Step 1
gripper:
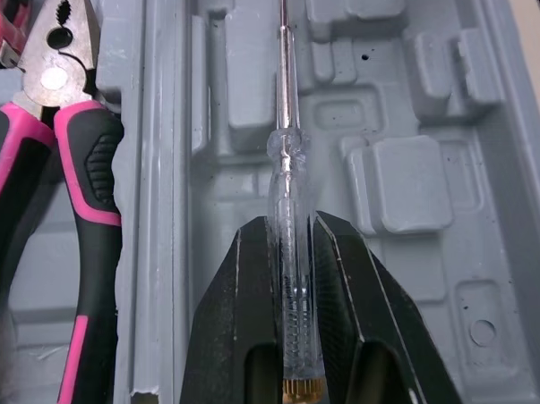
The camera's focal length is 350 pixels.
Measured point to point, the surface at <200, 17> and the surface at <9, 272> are 0.11 metres apart.
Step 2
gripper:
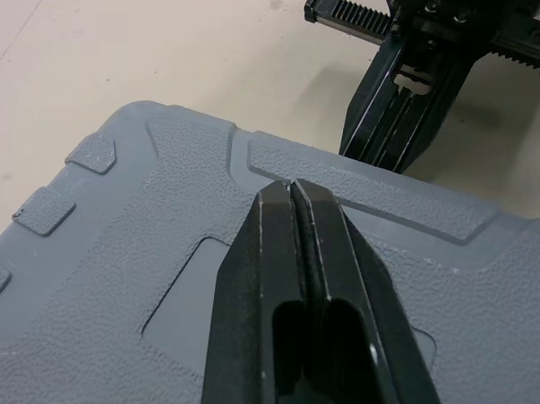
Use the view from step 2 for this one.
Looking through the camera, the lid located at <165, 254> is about 0.10 metres away.
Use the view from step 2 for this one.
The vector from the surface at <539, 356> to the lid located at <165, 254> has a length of 0.09 metres.
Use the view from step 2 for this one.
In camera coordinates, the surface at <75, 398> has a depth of 0.08 metres.
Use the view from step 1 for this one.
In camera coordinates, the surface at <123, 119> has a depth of 0.12 metres.
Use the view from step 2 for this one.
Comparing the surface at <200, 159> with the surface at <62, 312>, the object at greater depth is the surface at <200, 159>.
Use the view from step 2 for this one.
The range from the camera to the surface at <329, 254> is 0.06 metres.
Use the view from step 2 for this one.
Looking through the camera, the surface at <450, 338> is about 0.08 metres away.
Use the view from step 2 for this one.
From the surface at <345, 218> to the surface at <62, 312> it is 0.08 metres.
